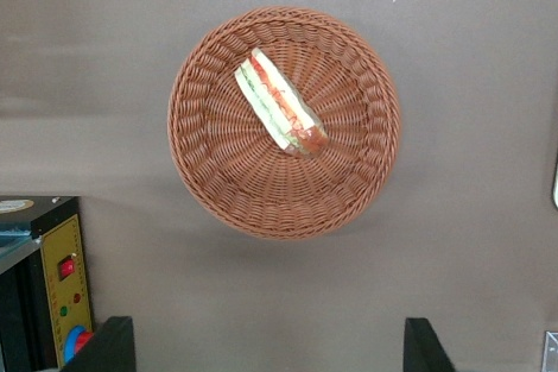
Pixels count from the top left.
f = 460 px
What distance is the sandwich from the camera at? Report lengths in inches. 20.6 in
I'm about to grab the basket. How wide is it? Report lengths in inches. 11.5 in
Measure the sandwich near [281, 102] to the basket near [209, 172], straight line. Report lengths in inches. 6.5 in
